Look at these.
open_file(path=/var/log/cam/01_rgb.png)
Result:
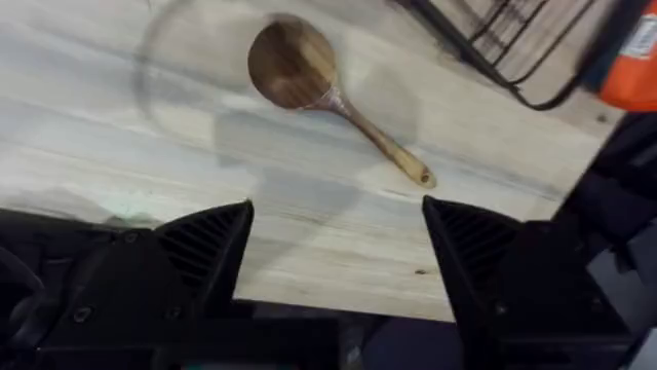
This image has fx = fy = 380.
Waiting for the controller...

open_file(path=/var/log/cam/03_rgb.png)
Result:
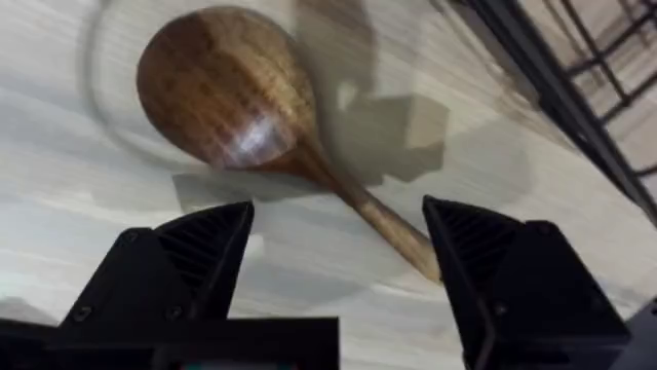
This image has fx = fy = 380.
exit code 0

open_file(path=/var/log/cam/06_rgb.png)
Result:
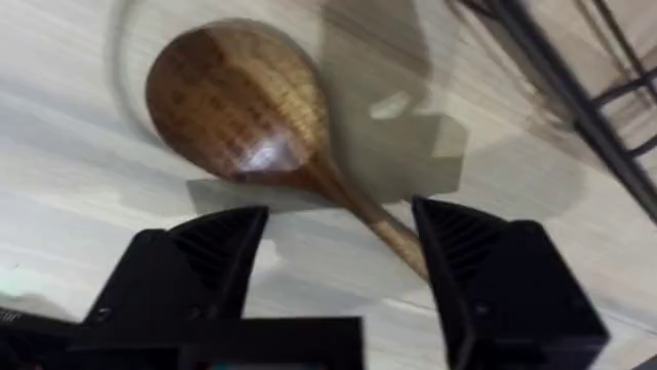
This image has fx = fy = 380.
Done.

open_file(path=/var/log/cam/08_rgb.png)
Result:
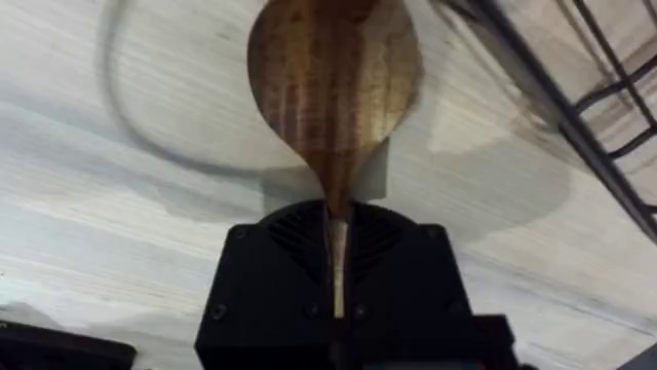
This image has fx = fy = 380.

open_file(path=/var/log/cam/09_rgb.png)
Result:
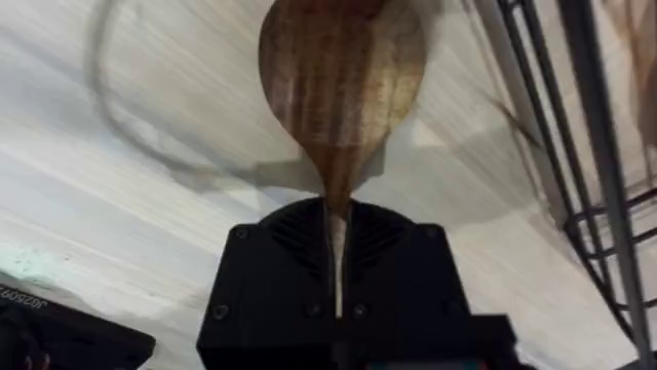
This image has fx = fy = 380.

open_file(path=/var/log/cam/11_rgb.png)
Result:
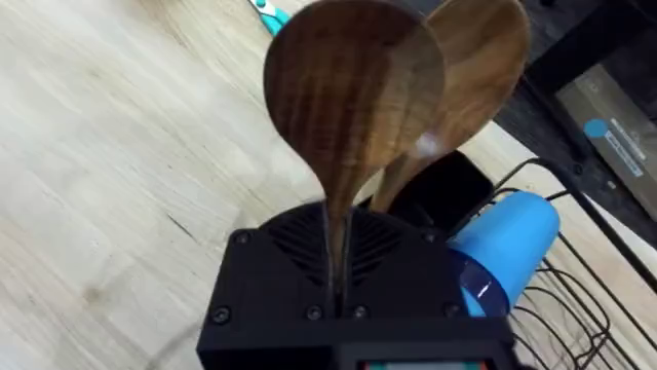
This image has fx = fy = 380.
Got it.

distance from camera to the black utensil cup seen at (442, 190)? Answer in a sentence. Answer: The estimated depth of the black utensil cup seen at (442, 190) from the camera is 312 millimeters.
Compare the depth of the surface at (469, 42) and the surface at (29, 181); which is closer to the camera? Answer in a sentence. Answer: In the depth comparison of the surface at (469, 42) and the surface at (29, 181), the closer one is the surface at (469, 42).
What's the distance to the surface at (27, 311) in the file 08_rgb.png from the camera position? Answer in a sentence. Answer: The camera sees the surface at (27, 311) in the file 08_rgb.png at a depth of 227 millimeters.
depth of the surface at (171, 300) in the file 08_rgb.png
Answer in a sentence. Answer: From the lens, the surface at (171, 300) in the file 08_rgb.png is about 234 millimeters away.
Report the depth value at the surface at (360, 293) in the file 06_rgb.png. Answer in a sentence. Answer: The surface at (360, 293) in the file 06_rgb.png has a depth from the camera of 250 millimeters.
